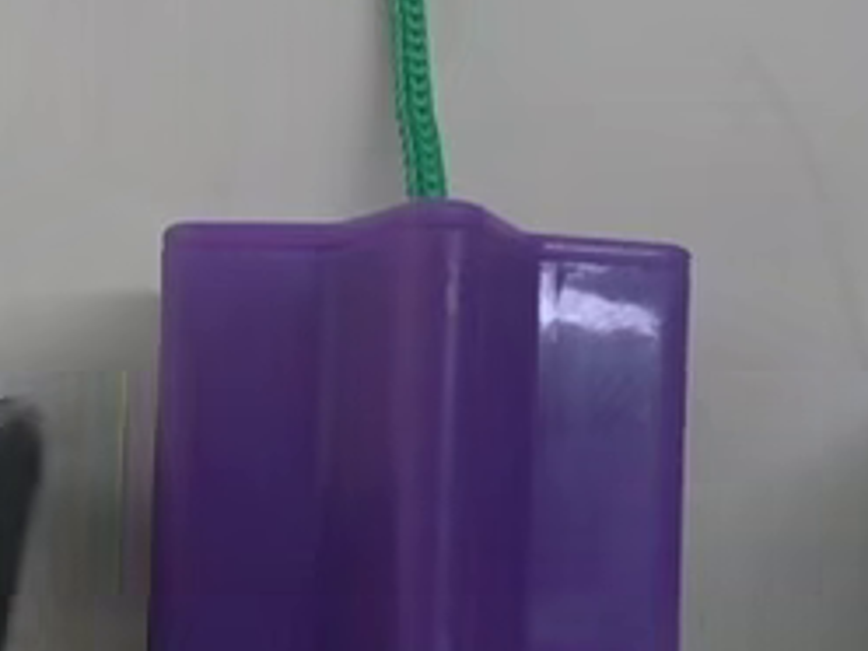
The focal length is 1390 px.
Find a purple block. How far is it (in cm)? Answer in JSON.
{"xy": [418, 400], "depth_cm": 7.7}
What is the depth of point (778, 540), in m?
0.10
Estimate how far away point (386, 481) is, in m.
0.08
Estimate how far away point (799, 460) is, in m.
0.11
